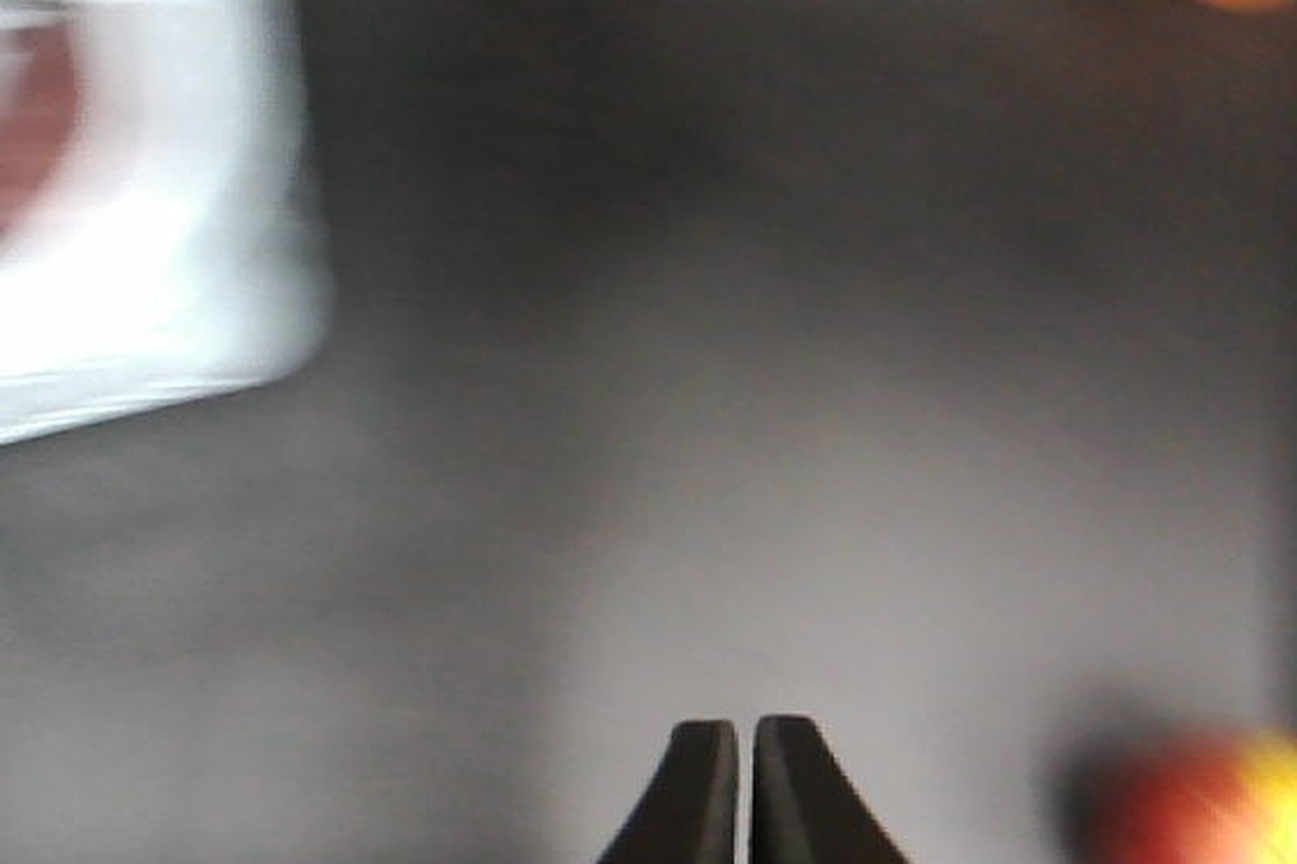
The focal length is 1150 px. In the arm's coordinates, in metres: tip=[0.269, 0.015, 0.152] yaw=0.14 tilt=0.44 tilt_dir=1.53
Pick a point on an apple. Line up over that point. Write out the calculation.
Apple: at (1242, 860)
Where the gripper would land: (656, 652)
Error right in the picture ~ 0.149 m
Error up in the picture ~ -0.045 m
Picture right, in the arm's axes = (cos(yaw), sin(yaw)) = (cos(0.14), sin(0.14)) = (0.990, 0.140)
Picture up, in the arm's axes = (-sin(yaw), cos(yaw)) = (-0.140, 0.990)
Move = error right * picture right + error up * picture up = 0.149 * (0.990, 0.140) + (-0.045) * (-0.140, 0.990) = (0.154, -0.024) m
New position = tip + move = (0.269, 0.015) + (0.154, -0.024) = (0.423, -0.009) m
Distance to move = sqrt(0.154**2 + (-0.024)**2) = 0.156 m
Lined up to begin with (within 0.02 m)? 0.156 >= 0.02, so no
